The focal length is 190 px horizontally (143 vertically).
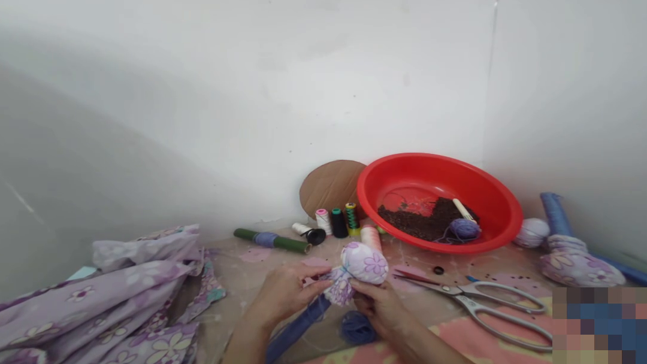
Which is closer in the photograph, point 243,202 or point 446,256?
point 446,256

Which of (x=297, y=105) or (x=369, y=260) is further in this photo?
(x=297, y=105)

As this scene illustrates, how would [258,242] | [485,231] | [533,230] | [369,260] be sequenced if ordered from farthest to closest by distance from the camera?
[258,242]
[485,231]
[533,230]
[369,260]

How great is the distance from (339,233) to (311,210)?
0.12 metres

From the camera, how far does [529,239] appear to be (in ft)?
1.35

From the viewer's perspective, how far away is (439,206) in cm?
58.9

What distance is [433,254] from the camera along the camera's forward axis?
0.45 metres

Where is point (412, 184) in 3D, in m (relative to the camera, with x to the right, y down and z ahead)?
(0.283, 0.011, 0.590)

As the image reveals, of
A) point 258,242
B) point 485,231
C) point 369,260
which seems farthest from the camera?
point 258,242

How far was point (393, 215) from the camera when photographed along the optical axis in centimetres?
56.8

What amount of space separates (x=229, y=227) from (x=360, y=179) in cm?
49.3

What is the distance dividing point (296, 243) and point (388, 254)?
0.859ft

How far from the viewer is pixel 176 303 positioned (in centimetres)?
41.4

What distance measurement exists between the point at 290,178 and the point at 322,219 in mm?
203

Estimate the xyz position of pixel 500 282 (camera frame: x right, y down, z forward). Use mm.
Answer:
(349, 262, 362)

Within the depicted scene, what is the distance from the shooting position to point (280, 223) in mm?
661

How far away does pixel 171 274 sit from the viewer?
1.229ft

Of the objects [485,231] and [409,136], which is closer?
[485,231]

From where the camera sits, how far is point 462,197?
0.56 m

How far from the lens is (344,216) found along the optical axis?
56.8 cm

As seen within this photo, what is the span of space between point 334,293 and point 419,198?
0.47 meters

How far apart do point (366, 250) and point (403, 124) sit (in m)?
0.51

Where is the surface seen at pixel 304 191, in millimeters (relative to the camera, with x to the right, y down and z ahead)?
(-55, 39, 566)
